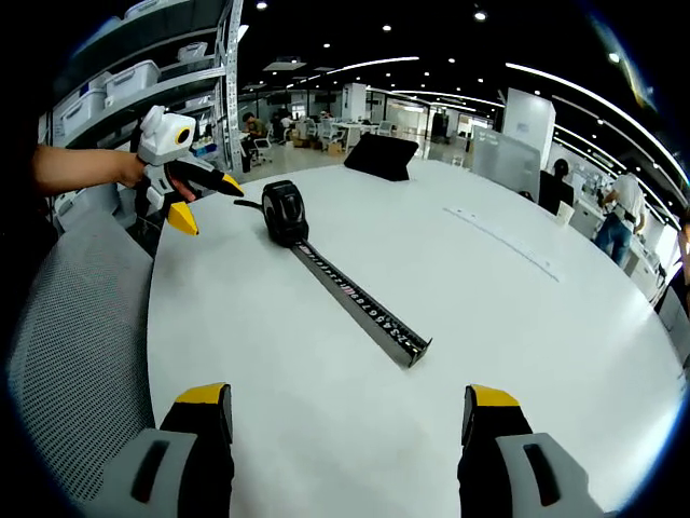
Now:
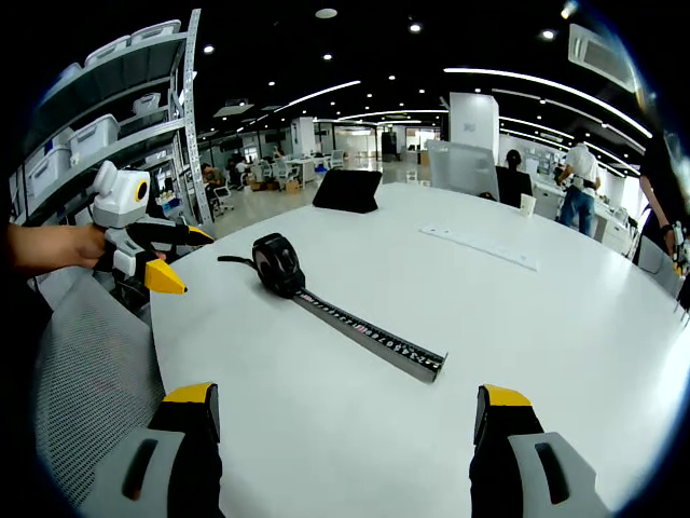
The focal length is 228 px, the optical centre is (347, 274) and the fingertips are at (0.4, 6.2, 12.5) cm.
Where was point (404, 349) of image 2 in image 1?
[387, 322]
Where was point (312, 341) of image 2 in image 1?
[300, 296]
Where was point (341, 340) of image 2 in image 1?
[327, 299]
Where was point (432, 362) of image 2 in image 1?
[412, 345]
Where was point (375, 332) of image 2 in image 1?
[362, 297]
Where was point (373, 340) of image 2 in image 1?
[357, 305]
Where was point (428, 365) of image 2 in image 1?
[407, 347]
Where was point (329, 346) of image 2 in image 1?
[315, 304]
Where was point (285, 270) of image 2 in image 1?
[287, 217]
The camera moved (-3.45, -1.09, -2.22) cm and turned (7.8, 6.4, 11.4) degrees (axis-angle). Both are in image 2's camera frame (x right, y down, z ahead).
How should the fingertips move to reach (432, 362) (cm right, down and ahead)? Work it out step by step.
Match in image 1: (412, 345)
Lens distortion: too large to triangulate
Depth ≈ 20.4 cm
Right of the camera ≈ 8.4 cm
Down from the camera ≈ 8.7 cm
Offset = (right, down, depth) - fingertips = (8.4, 8.7, 20.4) - (0.4, 6.2, 12.5) = (8.0, 2.5, 7.9) cm
Is that point where the fingertips would close? no
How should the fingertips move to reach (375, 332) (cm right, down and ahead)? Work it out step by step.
Match in image 1: (362, 297)
Lens distortion: small
With the camera's turn undone = (362, 297) rotated by (-7.8, -6.4, -11.4) degrees = (344, 328)
Parallax in x = 344 - 375 = -31 px
Pixels from centre = 344 - 347 = -3 px
Depth = (focal length * move right - pixels from centre * move ahead) / parallax = (228 * (-3.45) - (-3) * (-2.22)) / (-31) = (-786.6 - 6.66) / (-31) = -793.26 / (-31) = 25.6 cm
Right of the camera ≈ 3.3 cm
Down from the camera ≈ 6.7 cm
Offset = (right, down, depth) - fingertips = (3.3, 6.7, 25.6) - (0.4, 6.2, 12.5) = (2.9, 0.5, 13.1) cm
Is that point where the fingertips would close? no
